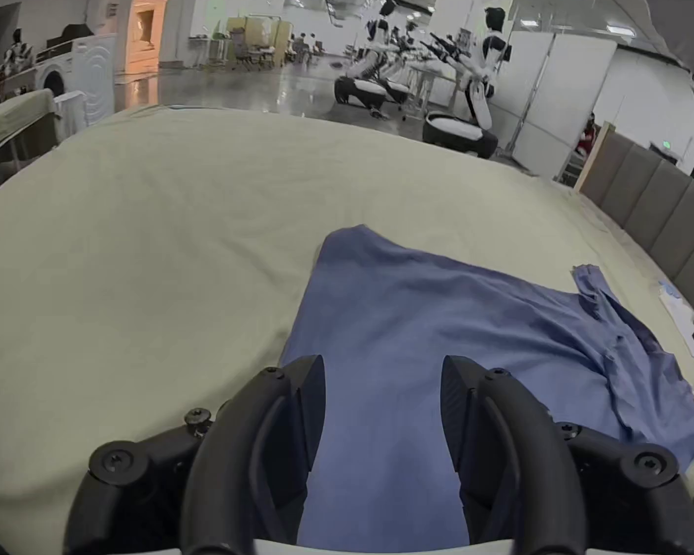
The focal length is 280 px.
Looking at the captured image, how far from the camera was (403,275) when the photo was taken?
0.33 meters

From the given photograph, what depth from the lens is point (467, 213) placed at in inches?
20.18

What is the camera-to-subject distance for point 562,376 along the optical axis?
244mm

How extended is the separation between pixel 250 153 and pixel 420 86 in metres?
4.28

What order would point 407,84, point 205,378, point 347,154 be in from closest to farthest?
point 205,378, point 347,154, point 407,84

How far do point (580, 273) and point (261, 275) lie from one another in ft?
1.82

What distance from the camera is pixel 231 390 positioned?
0.673ft

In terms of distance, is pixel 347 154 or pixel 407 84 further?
pixel 407 84

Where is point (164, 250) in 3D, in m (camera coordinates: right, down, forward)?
(-0.225, -0.026, 0.300)

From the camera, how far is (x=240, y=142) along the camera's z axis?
0.58 m

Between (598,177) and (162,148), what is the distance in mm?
1560

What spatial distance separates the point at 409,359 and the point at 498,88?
4.42 meters

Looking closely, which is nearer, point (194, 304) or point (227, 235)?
point (194, 304)

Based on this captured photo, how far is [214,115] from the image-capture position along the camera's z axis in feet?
2.34

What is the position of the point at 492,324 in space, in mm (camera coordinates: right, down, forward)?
(165, 59, 290)

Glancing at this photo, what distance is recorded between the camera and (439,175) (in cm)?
64.5

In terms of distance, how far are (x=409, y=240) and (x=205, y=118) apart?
2.351 ft

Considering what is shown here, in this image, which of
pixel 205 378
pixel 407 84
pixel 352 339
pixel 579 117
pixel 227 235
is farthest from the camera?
pixel 407 84

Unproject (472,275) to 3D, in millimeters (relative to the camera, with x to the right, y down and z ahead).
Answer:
(164, 0, 341)

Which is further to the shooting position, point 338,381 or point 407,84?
point 407,84

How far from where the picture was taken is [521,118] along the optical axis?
258.2 cm

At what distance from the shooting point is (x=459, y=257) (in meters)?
0.40

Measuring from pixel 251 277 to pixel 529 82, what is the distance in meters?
3.90
